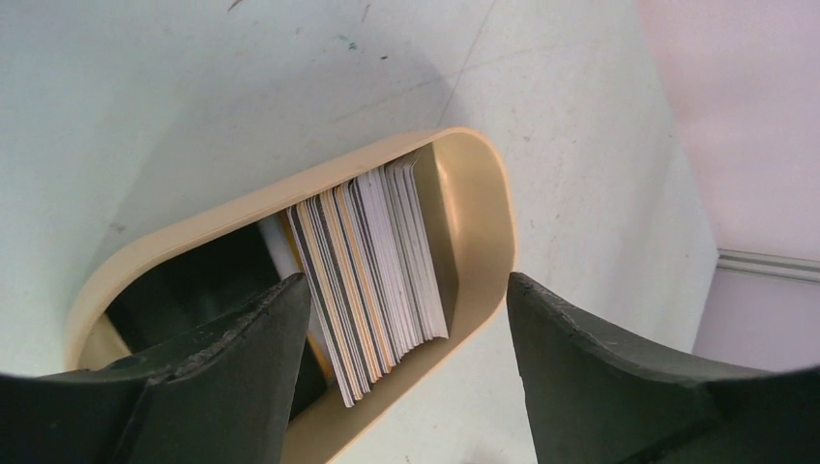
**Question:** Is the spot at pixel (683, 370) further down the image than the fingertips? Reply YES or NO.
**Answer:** YES.

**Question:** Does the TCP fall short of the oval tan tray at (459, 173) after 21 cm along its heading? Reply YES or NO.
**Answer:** NO

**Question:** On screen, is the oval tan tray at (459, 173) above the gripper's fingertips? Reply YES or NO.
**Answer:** YES.

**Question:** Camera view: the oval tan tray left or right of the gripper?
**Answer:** Right for the oval tan tray.

